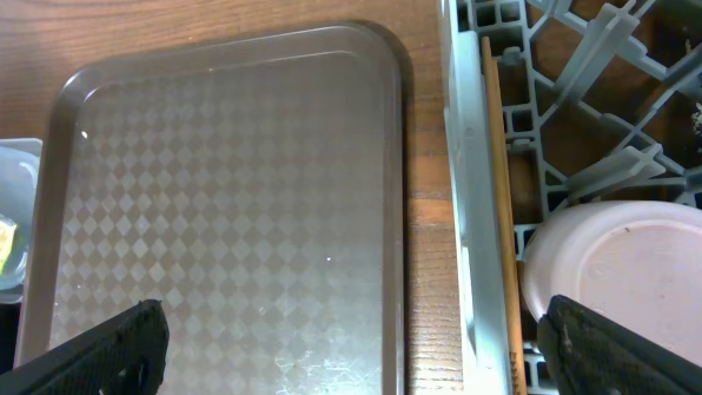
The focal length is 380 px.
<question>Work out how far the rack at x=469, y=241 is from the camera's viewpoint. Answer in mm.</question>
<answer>Depth: 134 millimeters.</answer>
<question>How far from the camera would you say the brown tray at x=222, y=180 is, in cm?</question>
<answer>The camera is 28 centimeters from the brown tray at x=222, y=180.</answer>
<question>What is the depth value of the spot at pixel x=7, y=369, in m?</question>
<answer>Maybe 0.30 meters.</answer>
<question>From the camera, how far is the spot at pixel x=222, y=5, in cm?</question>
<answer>It's roughly 30 centimeters from the lens.</answer>
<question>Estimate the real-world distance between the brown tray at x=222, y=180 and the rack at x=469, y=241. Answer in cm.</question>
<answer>Estimated: 20 centimeters.</answer>
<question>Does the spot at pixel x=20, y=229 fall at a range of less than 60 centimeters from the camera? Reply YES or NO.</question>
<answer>YES</answer>
